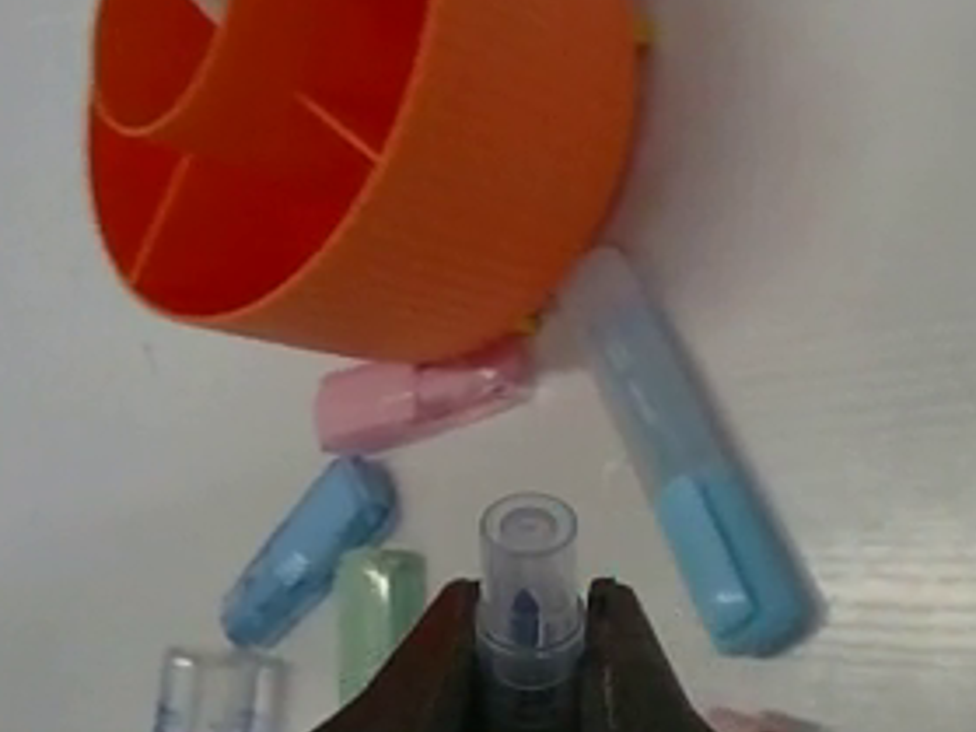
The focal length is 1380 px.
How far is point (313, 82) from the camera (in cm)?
33.3
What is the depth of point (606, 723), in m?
0.101
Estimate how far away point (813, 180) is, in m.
0.345
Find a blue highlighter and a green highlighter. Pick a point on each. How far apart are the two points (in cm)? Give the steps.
Blue highlighter: at (739, 569), depth ≈ 32.8 cm
Green highlighter: at (379, 579), depth ≈ 41.4 cm
Offset in the image plane ≈ 10.0 cm
Depth offset = 41.4 - 32.8 = 8.6 cm
Distance = √(offset in the image plane² + depth offset²) = √(10.0² + 8.6²) = 13.2 cm
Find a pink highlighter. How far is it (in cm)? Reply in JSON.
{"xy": [379, 404], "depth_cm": 42.4}
